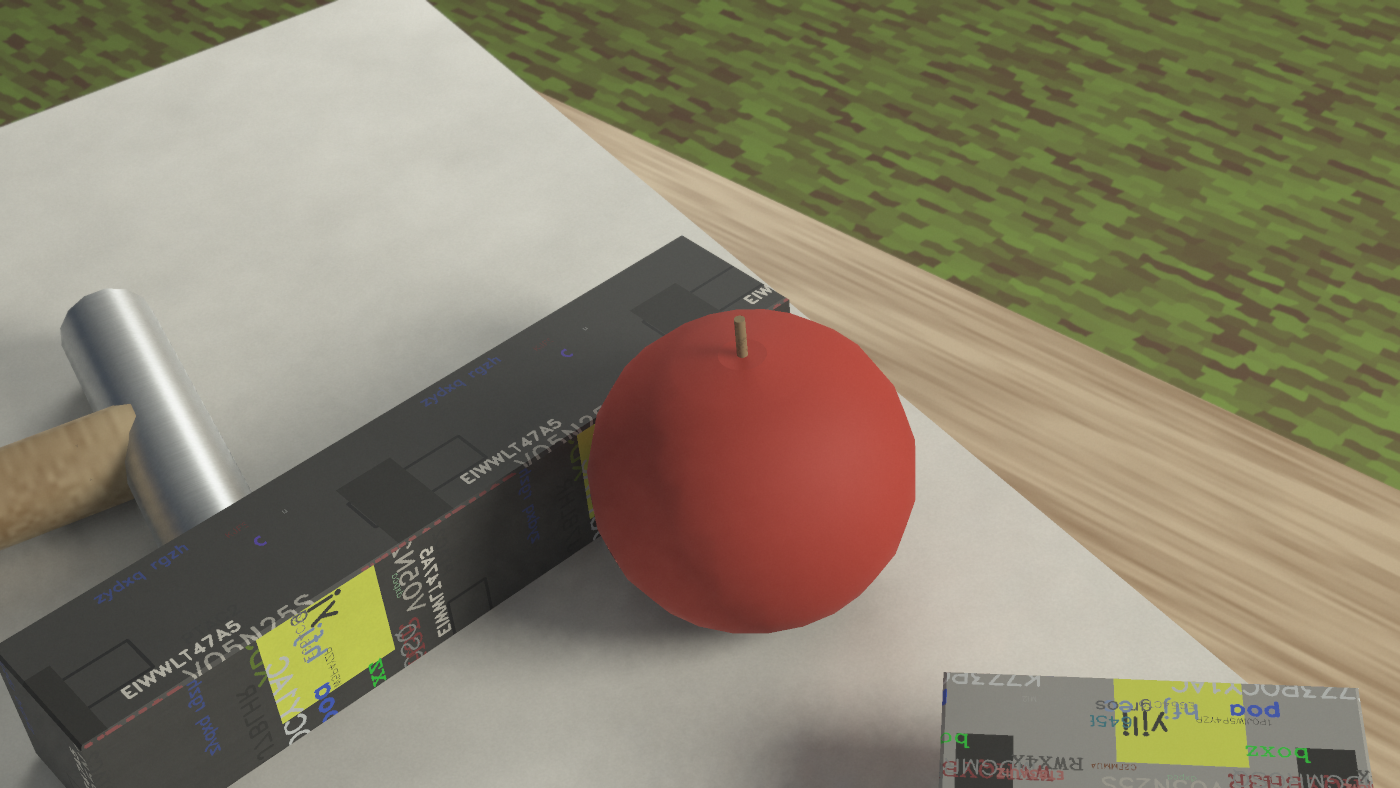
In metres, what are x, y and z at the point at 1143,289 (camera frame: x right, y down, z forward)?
(0.344, -0.081, 1.602)

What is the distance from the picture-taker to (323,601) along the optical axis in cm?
46.7

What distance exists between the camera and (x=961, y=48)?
6.193ft

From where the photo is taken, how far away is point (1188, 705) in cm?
43.6

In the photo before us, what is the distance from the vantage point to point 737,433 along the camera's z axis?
0.453 meters

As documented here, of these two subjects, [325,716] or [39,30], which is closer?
[325,716]

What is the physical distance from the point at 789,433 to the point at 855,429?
16 millimetres

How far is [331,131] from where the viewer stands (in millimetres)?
682

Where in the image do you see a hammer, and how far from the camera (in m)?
[124,436], 0.535 m

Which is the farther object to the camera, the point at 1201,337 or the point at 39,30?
the point at 39,30

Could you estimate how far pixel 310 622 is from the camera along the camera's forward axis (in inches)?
18.39

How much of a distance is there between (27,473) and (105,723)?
0.358 feet

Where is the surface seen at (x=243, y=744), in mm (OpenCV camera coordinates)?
(-104, 80, 470)

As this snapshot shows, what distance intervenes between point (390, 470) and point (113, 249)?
0.191 metres

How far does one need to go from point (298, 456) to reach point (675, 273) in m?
0.114

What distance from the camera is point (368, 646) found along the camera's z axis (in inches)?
19.07

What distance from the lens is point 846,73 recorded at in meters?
1.871

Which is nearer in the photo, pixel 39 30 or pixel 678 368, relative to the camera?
pixel 678 368
